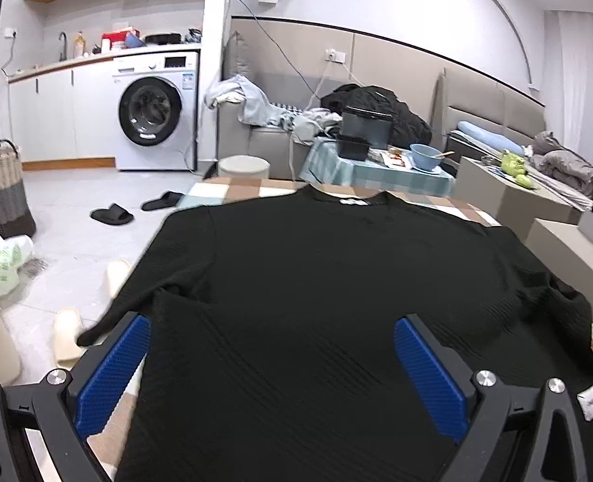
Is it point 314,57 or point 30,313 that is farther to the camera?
point 314,57

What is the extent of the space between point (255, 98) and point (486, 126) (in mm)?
2774

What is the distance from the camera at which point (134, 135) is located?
2110 mm

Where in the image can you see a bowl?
(427, 155)

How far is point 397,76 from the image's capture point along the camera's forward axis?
2507 mm

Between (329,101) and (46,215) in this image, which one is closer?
(46,215)

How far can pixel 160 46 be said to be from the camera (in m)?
1.904

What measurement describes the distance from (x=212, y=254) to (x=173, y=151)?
2202 millimetres

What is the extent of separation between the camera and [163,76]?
199.4 cm

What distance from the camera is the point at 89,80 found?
1.881 metres

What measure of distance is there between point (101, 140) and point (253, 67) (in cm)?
160.3

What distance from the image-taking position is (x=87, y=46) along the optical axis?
1.863 m

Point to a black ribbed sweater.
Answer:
[318,293]

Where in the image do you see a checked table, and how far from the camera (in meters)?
(232, 193), 0.749 meters

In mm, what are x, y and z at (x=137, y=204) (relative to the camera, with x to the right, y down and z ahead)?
(-1157, -263, 1902)

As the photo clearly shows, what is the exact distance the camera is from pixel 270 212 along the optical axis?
66.4 centimetres

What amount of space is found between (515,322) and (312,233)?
44.9cm

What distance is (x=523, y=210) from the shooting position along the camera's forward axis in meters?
1.021

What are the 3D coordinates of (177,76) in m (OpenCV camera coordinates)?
(-0.975, -1.376, 2.010)

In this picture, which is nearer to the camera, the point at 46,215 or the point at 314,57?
the point at 46,215
